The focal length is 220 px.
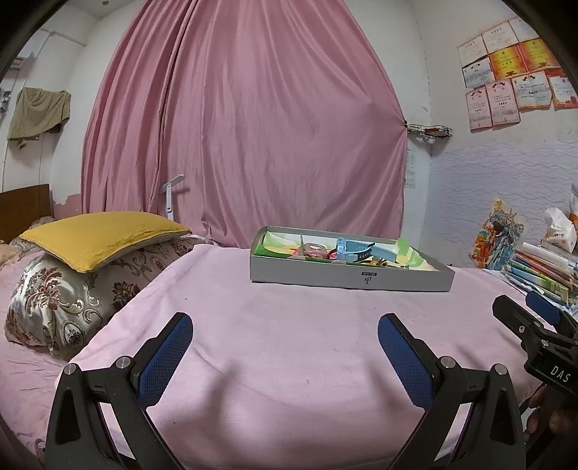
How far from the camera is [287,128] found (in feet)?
3.972

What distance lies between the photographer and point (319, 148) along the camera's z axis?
4.053 feet

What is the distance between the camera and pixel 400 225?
1.342 meters

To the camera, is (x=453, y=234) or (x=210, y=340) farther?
(x=453, y=234)

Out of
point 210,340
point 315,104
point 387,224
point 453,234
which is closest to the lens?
point 210,340

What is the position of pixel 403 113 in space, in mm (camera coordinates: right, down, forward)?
(799, -937, 1140)

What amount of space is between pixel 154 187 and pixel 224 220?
53.8 centimetres

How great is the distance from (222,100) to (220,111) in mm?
87

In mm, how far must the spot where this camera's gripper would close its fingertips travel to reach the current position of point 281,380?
61

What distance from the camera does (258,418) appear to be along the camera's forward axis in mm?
109

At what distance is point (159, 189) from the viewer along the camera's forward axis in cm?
126.8

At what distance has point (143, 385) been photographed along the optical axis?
0.184ft

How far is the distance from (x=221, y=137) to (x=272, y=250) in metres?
1.124

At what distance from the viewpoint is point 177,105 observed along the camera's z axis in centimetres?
113.6

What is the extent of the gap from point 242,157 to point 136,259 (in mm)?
950

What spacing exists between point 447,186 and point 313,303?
4.542 feet

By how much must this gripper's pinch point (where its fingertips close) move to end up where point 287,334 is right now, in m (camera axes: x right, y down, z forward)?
(0.002, 0.043, 0.067)

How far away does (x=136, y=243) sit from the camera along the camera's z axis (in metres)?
0.530

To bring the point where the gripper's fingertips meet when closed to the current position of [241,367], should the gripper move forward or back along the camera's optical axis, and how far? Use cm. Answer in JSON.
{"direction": "forward", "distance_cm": 2.1}

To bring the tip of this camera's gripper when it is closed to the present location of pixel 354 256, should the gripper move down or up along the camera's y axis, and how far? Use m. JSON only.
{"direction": "up", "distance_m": 0.026}

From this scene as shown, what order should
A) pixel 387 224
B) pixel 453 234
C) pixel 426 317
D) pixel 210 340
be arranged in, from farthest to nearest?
1. pixel 387 224
2. pixel 453 234
3. pixel 426 317
4. pixel 210 340

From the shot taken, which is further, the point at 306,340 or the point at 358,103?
the point at 358,103

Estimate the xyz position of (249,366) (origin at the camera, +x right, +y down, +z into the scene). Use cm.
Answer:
(-2.8, 8.8, 15.4)

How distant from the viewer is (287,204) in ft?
4.431

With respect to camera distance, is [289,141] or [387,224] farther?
[387,224]

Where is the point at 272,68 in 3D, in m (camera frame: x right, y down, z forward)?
(-0.088, -1.197, 1.084)

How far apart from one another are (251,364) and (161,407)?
7.9 cm
